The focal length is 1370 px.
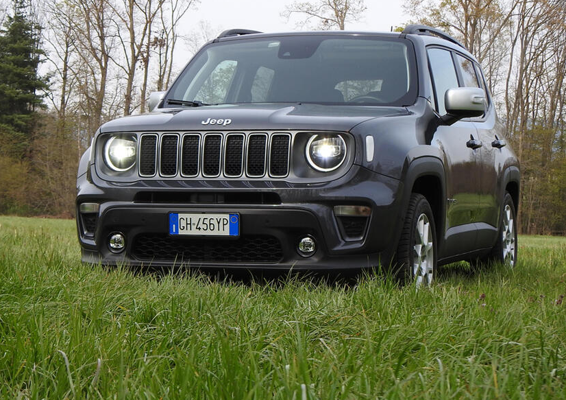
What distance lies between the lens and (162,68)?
6308 centimetres

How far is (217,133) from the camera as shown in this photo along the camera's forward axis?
27.6 feet

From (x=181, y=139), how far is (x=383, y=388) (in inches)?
200

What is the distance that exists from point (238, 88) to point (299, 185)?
3.21 metres

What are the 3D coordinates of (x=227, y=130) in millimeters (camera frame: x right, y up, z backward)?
(-337, 427, -8374)

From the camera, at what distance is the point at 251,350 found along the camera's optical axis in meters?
3.82

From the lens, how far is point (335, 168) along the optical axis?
26.5 ft

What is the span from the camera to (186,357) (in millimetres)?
3933

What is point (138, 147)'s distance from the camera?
28.8 feet

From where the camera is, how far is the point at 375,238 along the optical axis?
8029 mm

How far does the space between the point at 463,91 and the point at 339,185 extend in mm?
2062

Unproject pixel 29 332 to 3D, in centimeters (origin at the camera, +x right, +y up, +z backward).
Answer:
(-92, -48, -497)

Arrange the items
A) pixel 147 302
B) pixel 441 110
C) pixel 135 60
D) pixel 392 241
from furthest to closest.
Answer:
pixel 135 60
pixel 441 110
pixel 392 241
pixel 147 302

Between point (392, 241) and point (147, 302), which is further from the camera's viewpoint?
point (392, 241)

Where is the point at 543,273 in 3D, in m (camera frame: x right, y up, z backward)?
(2.19, -0.62, -11.54)

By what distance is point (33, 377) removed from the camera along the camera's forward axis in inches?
165

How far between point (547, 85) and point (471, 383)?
69.9 meters

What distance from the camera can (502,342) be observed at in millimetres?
4791

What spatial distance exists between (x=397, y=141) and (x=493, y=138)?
4065 mm

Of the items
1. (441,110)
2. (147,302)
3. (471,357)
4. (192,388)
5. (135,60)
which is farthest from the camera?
(135,60)

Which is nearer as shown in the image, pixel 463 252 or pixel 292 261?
pixel 292 261

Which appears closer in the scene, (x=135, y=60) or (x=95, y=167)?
(x=95, y=167)

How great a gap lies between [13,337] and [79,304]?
112cm
